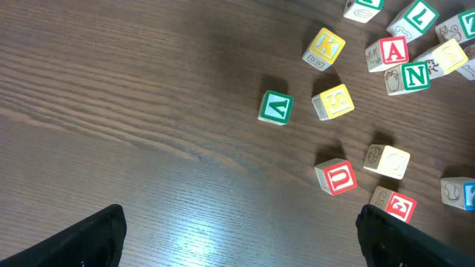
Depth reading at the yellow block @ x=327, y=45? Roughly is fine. Estimated at 26 cm.
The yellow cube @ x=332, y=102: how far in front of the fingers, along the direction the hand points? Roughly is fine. 18 cm more.
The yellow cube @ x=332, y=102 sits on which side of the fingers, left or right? Right, no doubt.
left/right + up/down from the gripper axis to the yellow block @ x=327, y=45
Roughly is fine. Go 10 cm right and 4 cm up.
